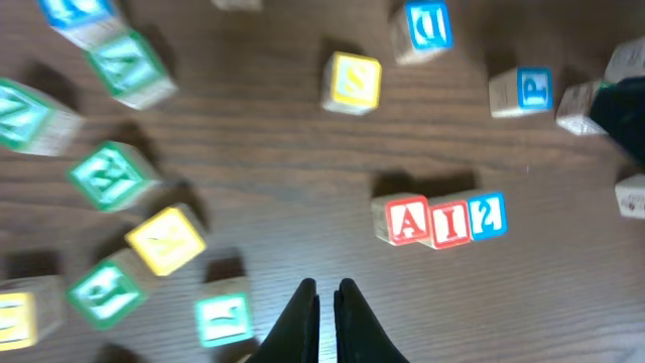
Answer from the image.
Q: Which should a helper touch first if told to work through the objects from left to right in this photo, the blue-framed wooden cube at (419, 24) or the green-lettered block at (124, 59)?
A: the green-lettered block
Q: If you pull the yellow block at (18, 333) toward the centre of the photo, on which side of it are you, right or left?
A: right
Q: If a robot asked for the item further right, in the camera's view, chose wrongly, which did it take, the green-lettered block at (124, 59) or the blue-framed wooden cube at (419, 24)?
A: the green-lettered block
